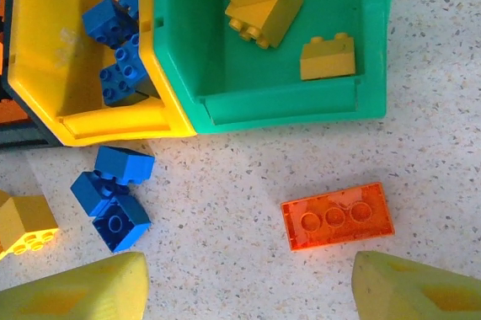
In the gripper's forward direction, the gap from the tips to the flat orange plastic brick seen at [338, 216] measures 9.9 cm.
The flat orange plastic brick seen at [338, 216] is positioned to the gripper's right.
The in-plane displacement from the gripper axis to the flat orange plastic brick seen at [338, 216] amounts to 5.7 cm right and 5.9 cm down.
